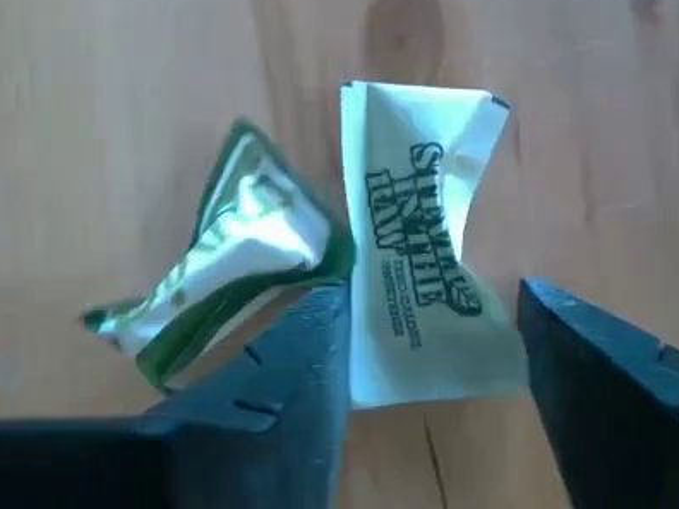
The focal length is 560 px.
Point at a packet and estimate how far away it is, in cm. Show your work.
Pixel: (436, 340)
Opposite edges: (427, 87), (439, 399)
Size in pixels = √((439 − 427)² + (399 − 87)²) = 312 px
True size ≈ 5.5 cm
Distance = focal length × true size ÷ size in pixels = 560 × 5.5 ÷ 312 = 9.9 cm
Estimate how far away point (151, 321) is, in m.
0.098
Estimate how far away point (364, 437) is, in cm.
10.5
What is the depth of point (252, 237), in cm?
10.0
